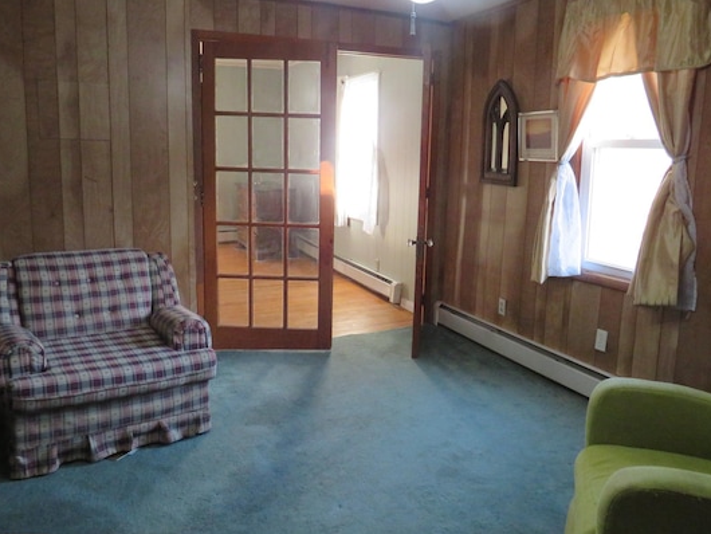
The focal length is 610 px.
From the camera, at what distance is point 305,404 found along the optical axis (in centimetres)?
343

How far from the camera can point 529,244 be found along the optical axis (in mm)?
3921

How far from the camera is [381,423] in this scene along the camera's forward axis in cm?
322

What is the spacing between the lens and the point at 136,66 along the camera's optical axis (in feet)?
11.8

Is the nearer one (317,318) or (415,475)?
(415,475)

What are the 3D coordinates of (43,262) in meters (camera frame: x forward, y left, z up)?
(3.24, 1.63, 0.03)

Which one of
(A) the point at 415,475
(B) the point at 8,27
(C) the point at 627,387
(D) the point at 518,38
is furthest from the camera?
(D) the point at 518,38

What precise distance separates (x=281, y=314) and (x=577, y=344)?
196 centimetres

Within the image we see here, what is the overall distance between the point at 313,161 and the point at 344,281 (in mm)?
2449

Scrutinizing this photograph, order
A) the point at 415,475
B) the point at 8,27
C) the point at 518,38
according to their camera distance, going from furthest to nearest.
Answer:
the point at 518,38
the point at 8,27
the point at 415,475

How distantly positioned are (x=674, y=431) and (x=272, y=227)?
9.20 ft

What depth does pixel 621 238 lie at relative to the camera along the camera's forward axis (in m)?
3.40

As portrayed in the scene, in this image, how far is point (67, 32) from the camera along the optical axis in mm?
3401

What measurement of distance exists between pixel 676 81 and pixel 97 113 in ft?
10.2

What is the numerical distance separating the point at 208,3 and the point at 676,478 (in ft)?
12.3

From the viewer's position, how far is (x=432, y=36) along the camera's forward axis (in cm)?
458

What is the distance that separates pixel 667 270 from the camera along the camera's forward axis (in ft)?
9.31

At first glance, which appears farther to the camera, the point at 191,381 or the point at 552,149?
the point at 552,149

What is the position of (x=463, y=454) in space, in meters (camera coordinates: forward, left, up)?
(2.91, -0.51, -0.89)

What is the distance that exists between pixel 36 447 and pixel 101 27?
7.49 ft

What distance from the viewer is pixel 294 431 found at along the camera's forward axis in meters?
3.11

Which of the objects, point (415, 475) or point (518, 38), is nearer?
point (415, 475)

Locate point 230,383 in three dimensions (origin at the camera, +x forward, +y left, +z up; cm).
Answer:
(372, 75, -70)
